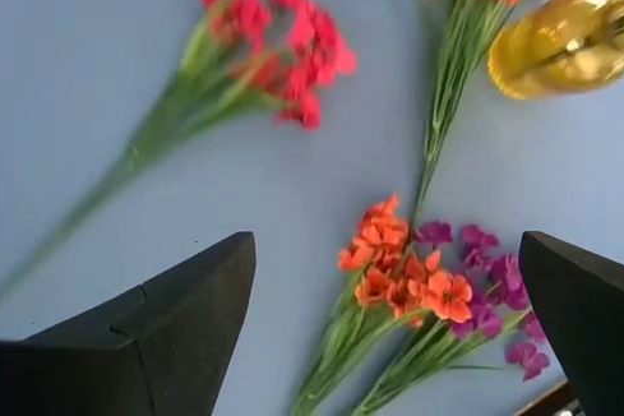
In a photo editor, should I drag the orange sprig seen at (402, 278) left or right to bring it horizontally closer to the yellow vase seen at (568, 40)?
right
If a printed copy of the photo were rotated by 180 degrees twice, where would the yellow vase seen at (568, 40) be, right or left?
right
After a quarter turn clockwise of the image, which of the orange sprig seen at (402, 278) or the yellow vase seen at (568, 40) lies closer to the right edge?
the yellow vase
